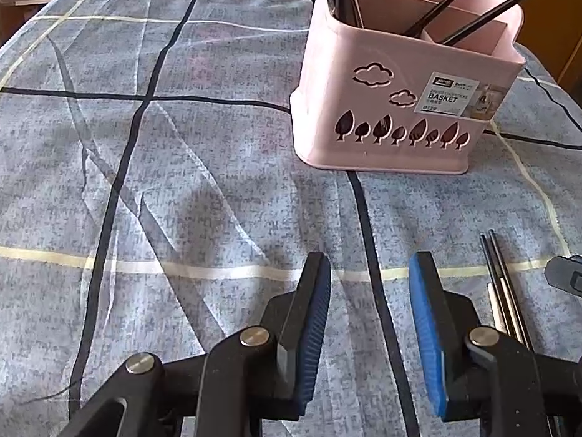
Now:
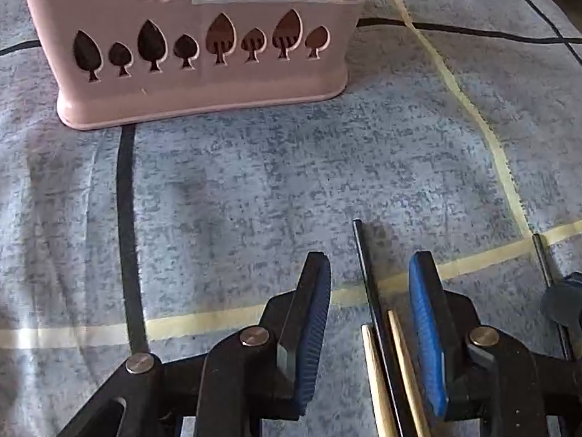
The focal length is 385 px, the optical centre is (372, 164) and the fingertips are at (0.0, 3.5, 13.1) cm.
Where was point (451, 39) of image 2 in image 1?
[522, 145]
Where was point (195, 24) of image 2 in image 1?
[410, 122]
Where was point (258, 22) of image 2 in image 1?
[439, 126]
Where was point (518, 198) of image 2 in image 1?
[562, 236]
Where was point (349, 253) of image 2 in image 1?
[479, 250]
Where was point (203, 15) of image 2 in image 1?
[415, 118]
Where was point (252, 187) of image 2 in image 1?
[430, 213]
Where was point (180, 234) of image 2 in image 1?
[398, 229]
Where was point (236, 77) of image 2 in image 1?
[417, 154]
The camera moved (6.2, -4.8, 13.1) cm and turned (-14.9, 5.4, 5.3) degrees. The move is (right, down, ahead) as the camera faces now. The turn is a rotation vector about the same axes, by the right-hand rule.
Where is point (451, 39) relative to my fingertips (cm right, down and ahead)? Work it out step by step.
Same point in image 1: (522, 145)
Lens distortion: too large to triangulate
Estimated depth ≈ 24.4 cm
Right of the camera ≈ 5.3 cm
Down from the camera ≈ -8.4 cm
From the fingertips = (right, down, depth) - fingertips = (5.3, -8.4, 24.4) - (0.0, 3.5, 13.1) = (5.3, -11.9, 11.3) cm
Is that point where the fingertips would close? no
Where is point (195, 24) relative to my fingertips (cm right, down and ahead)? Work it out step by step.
Same point in image 1: (410, 122)
Lens distortion: too large to triangulate
Estimated depth ≈ 12.6 cm
Right of the camera ≈ -6.6 cm
Down from the camera ≈ -5.2 cm
From the fingertips = (right, down, depth) - fingertips = (-6.6, -5.2, 12.6) - (0.0, 3.5, 13.1) = (-6.6, -8.7, -0.5) cm
Is that point where the fingertips would close? no
